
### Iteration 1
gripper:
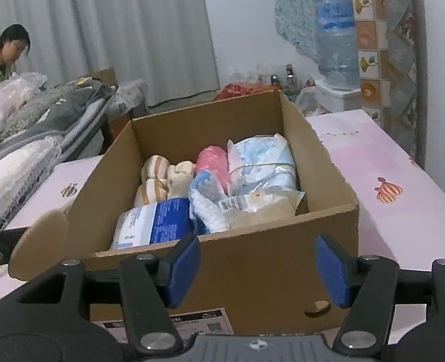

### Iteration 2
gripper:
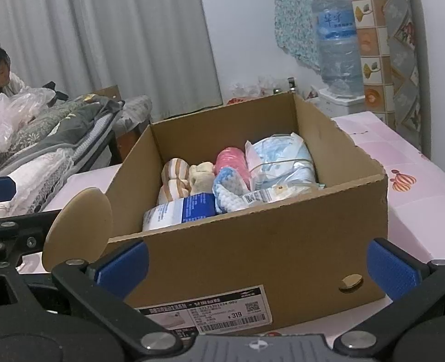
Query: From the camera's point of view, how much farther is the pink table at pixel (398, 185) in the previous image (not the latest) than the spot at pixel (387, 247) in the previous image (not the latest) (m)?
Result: About 0.09 metres.
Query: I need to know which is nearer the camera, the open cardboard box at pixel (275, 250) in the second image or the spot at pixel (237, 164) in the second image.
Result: The open cardboard box at pixel (275, 250) in the second image.
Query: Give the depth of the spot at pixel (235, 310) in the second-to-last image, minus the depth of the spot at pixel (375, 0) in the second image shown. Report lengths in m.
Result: -0.65 metres.
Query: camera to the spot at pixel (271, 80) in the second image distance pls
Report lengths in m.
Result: About 2.72 metres.
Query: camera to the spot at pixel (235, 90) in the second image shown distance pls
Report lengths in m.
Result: About 2.87 metres.
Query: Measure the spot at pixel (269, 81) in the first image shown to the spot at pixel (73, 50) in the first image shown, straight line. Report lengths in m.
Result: About 1.84 metres.
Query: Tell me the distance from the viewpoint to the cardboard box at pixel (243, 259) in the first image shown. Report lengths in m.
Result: About 0.20 metres.
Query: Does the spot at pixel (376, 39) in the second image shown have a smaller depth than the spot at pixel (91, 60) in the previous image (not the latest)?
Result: Yep.
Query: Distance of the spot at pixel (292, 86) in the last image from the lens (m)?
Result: About 2.45 metres.
